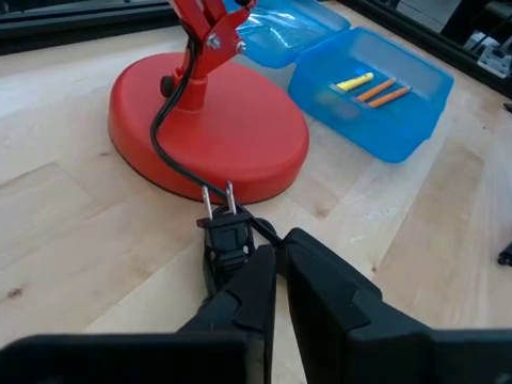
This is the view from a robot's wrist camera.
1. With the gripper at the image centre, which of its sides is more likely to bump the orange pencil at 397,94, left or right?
right
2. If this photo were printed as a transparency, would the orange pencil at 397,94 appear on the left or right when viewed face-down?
left
